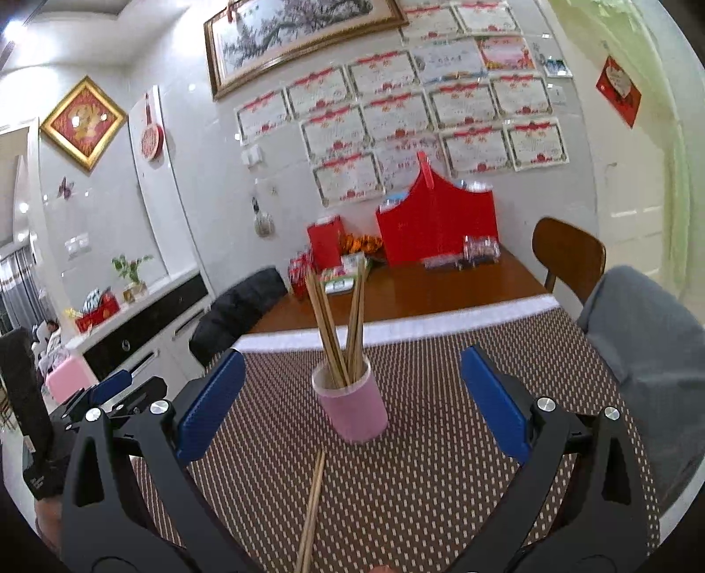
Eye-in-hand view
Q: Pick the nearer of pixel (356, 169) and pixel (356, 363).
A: Pixel (356, 363).
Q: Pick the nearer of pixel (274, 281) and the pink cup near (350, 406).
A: The pink cup near (350, 406).
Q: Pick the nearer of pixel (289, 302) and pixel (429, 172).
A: Pixel (429, 172).
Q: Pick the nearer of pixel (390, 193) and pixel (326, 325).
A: Pixel (326, 325).
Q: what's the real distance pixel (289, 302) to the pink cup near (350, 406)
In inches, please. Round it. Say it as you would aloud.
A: Twenty-five inches.
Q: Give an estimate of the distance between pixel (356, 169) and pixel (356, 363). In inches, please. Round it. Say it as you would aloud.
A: Thirty-four inches.
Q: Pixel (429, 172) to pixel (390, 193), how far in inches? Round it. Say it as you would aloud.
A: Eleven inches.
